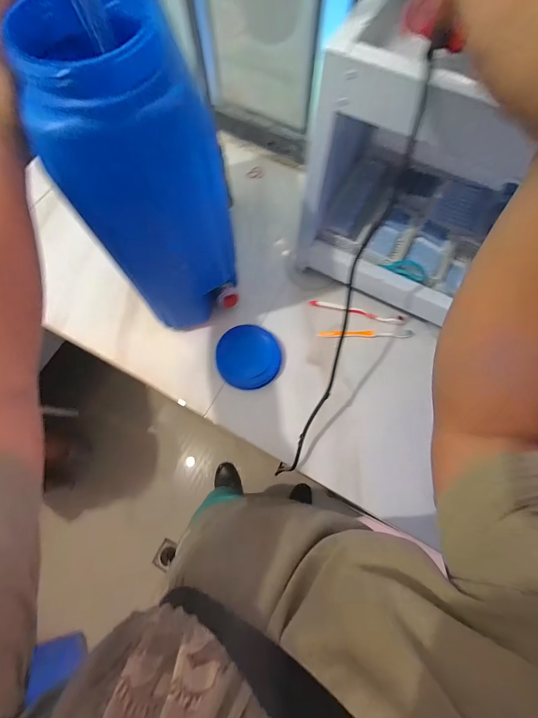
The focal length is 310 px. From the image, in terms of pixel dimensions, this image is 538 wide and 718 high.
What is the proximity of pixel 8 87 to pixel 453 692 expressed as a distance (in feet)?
1.673

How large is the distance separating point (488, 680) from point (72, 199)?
48.3cm

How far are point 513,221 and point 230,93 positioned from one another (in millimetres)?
692

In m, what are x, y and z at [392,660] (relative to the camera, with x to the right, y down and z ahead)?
(0.075, 0.183, 0.188)

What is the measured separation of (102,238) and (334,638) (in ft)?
1.479

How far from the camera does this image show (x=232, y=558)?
14.11 inches

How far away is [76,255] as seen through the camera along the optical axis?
2.268ft

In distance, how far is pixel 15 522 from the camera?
17.3 centimetres

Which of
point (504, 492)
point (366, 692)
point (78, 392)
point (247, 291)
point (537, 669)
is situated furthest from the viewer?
point (78, 392)

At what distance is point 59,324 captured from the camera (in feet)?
1.956

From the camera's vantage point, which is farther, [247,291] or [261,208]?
[261,208]

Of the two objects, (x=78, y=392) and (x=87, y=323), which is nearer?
(x=87, y=323)

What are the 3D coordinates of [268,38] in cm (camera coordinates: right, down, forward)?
(-0.1, -55.4, 53.4)

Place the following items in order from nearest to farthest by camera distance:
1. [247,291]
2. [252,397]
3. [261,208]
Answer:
[252,397], [247,291], [261,208]

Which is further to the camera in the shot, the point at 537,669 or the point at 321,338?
the point at 321,338

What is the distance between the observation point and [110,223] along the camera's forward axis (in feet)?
1.182

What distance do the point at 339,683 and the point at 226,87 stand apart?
0.891 m

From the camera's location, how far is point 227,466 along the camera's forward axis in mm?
1347

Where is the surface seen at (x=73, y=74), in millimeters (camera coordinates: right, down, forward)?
(-143, -208, 226)

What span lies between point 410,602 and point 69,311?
0.695m

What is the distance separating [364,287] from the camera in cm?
57.9

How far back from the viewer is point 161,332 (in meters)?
0.617

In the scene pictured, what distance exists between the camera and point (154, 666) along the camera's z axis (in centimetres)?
19.0
